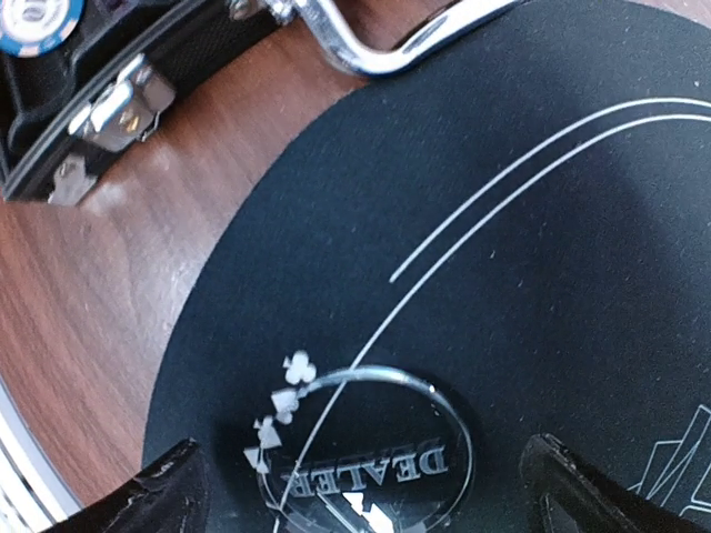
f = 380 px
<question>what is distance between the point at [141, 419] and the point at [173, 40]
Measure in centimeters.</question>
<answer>About 11.4 centimeters.</answer>
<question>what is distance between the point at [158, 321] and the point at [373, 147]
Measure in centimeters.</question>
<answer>About 8.2 centimeters.</answer>
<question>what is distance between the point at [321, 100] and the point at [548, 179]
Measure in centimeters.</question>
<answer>About 7.0 centimeters.</answer>
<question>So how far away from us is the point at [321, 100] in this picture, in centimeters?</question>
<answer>About 10.2 centimeters.</answer>
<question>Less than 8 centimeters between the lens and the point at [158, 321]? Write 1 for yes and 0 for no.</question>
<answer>0</answer>
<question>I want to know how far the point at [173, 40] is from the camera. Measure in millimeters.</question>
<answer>About 79 millimeters.</answer>
